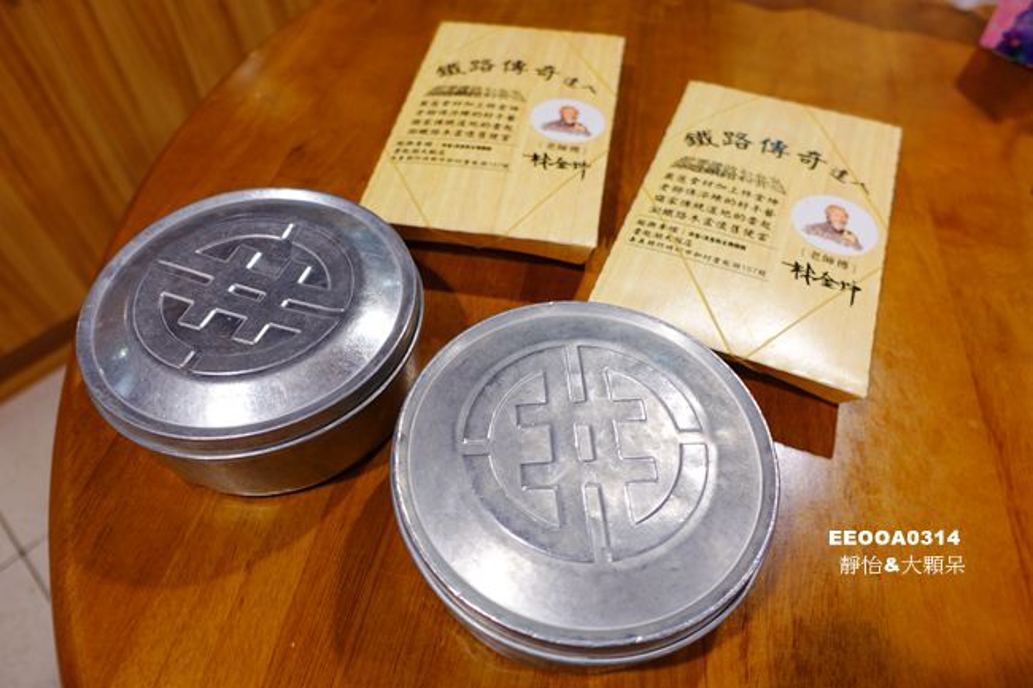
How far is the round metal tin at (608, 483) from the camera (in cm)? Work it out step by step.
Endpoints: (390, 483), (779, 483)
True size ≈ 15.9 cm
Size in the image = 779 - 390 = 389 px
Focal length ≈ 690 px
Distance from the camera = focal length · true size / size in the image = 690 · 15.9 / 389 = 28.2 cm
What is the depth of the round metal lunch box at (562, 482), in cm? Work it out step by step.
Endpoints: (390, 482), (779, 482)
True size ≈ 16.0 cm
Size in the image = 779 - 390 = 389 px
Distance from the camera = focal length · true size / size in the image = 690 · 16.0 / 389 = 28.4 cm
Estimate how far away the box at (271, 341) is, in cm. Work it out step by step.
Endpoints: (75, 341), (417, 341)
True size ≈ 16.1 cm
Size in the image = 417 - 75 = 342 px
Distance from the camera = focal length · true size / size in the image = 690 · 16.1 / 342 = 32.5 cm
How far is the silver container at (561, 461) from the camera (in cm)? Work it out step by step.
Endpoints: (390, 483), (780, 483)
True size ≈ 16.0 cm
Size in the image = 780 - 390 = 390 px
Distance from the camera = focal length · true size / size in the image = 690 · 16.0 / 390 = 28.3 cm
